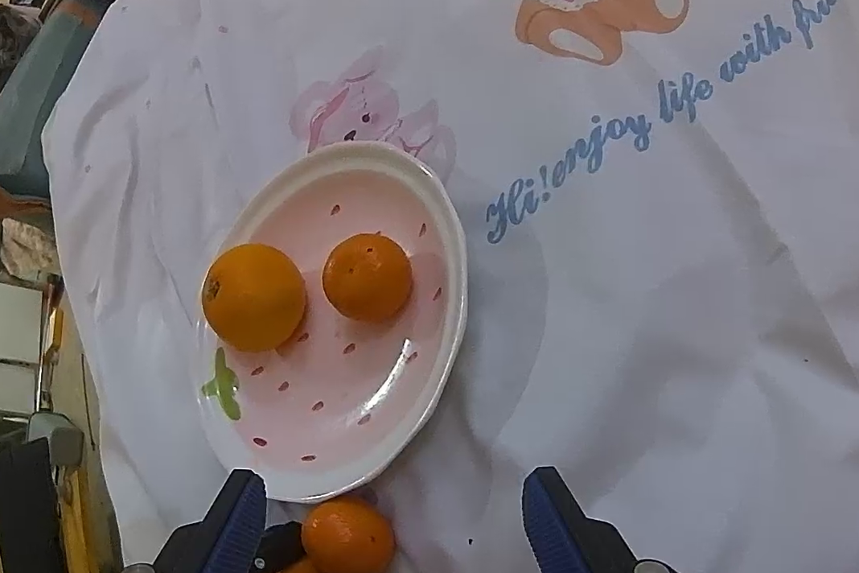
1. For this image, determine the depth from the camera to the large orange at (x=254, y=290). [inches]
approx. 10.0 in
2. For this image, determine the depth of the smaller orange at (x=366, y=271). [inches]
approx. 9.0 in
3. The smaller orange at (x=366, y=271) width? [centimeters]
approx. 4.4 cm
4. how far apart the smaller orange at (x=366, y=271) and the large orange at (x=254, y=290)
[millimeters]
approx. 67 mm
